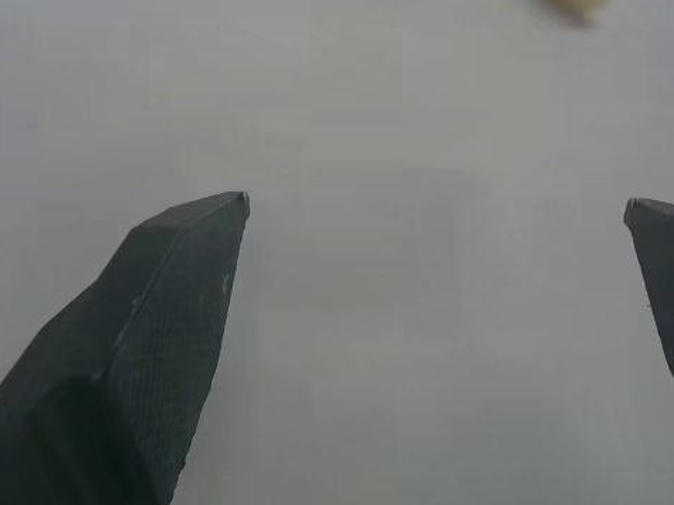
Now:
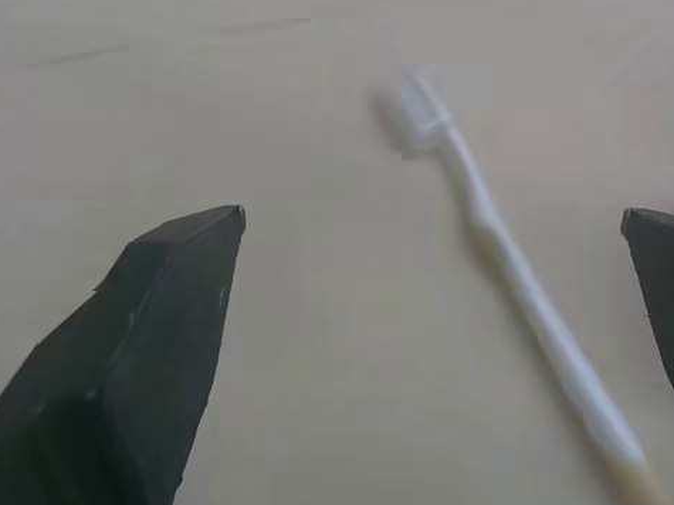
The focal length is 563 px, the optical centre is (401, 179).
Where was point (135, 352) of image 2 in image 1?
on the gripper
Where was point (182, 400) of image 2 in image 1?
on the gripper
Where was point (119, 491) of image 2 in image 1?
on the gripper
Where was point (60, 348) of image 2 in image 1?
on the gripper
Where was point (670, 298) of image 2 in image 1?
on the gripper
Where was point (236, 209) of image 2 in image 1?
on the gripper
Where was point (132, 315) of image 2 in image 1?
on the gripper
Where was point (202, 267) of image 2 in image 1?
on the gripper
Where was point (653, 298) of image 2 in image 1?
on the gripper
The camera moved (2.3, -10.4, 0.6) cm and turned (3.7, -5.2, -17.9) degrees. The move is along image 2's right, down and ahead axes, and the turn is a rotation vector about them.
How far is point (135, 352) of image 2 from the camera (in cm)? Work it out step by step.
In image 1: it moves with the camera, so can't triangulate
Estimated depth: about 6.0 cm
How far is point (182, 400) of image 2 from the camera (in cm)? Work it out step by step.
In image 1: it moves with the camera, so can't triangulate
Estimated depth: about 7.0 cm
